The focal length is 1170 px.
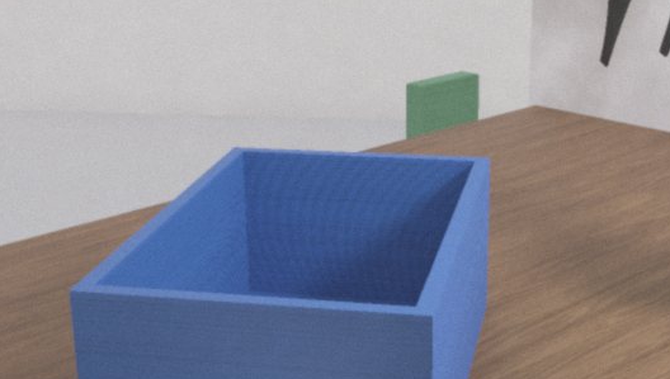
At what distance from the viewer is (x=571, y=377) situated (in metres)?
0.792

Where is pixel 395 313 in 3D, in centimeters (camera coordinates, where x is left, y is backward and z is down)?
(-3.1, -60.2, 6.4)

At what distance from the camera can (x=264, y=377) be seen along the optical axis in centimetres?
63.0

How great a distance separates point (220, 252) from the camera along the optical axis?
0.864 metres

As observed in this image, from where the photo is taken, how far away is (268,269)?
36.75 inches

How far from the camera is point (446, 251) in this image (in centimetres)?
68.7

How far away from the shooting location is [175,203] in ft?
2.576

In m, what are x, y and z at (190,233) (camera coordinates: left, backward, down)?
(0.098, -0.800, 0.030)

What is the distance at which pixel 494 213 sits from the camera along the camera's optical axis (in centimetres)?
112.6

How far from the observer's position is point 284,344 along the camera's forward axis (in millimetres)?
621

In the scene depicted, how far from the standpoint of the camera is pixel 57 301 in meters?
0.939
